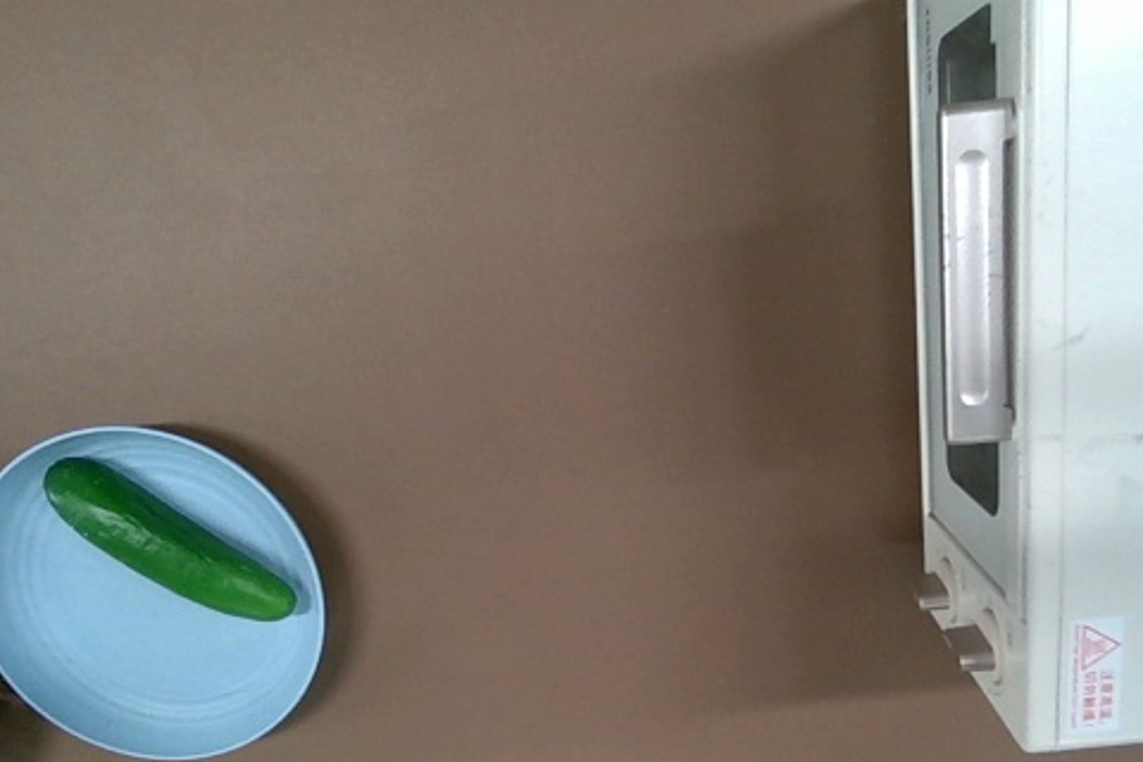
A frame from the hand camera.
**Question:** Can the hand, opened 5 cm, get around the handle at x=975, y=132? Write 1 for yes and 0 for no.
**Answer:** 1

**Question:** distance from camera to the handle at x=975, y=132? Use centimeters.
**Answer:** about 34.8 cm

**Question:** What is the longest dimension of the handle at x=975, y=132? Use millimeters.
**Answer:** about 132 mm

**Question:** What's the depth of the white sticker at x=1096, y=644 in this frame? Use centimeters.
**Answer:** about 39.2 cm

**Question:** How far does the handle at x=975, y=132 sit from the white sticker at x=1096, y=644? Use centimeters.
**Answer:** about 21.7 cm

